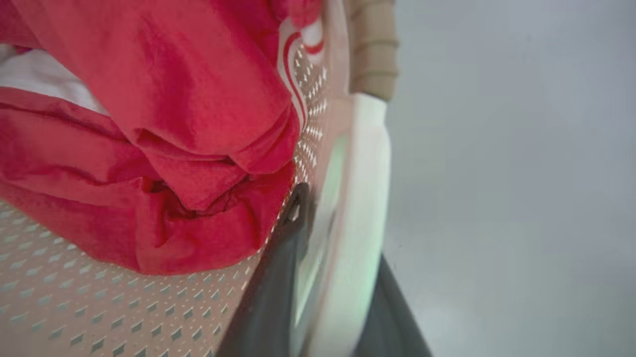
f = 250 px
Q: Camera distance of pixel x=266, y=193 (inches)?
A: 7 inches
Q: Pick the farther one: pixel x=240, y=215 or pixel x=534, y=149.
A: Pixel x=534, y=149
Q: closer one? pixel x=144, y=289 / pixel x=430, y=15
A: Pixel x=144, y=289
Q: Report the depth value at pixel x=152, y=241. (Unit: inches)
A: 7 inches
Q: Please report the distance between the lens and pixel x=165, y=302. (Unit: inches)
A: 7 inches
